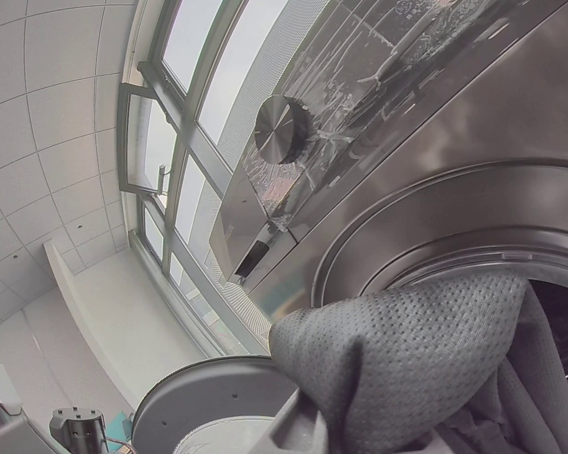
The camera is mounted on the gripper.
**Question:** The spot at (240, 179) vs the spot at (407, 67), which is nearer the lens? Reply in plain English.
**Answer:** Comparing the spot at (240, 179) with the spot at (407, 67), the nearer to the camera is the spot at (407, 67).

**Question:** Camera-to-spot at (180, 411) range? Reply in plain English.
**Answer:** From where the picture was taken, the spot at (180, 411) is about 0.278 m away.

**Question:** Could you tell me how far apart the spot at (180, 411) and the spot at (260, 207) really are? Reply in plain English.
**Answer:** The spot at (180, 411) and the spot at (260, 207) are 0.309 m apart.

